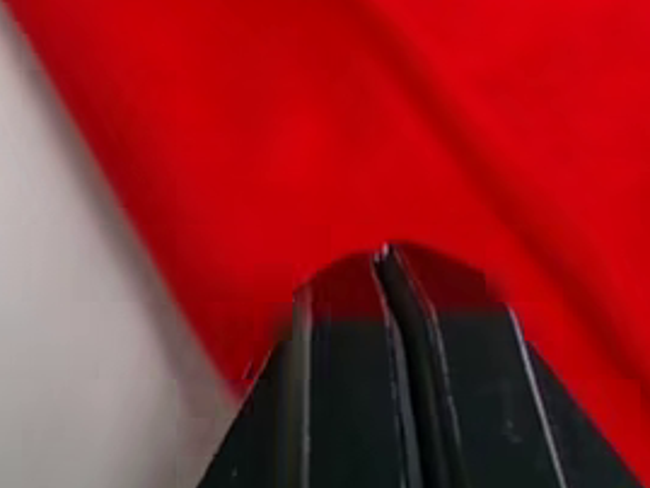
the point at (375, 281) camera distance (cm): 8.4
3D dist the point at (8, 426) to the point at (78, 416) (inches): 0.3
